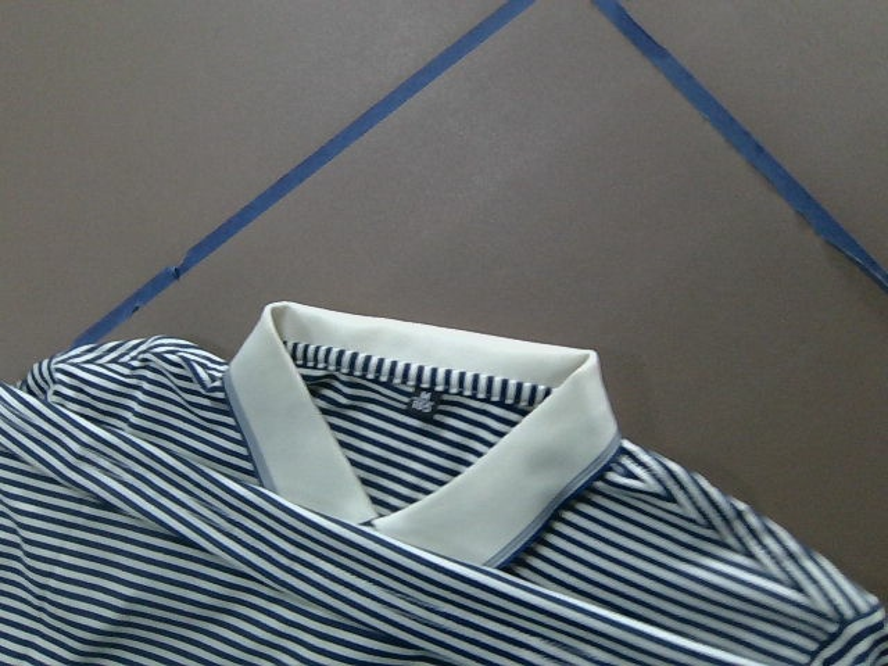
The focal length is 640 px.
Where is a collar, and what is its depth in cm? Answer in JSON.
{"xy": [489, 509], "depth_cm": 27.9}
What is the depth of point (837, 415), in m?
0.28
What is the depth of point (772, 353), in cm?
28.7
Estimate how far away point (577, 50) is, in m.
0.33
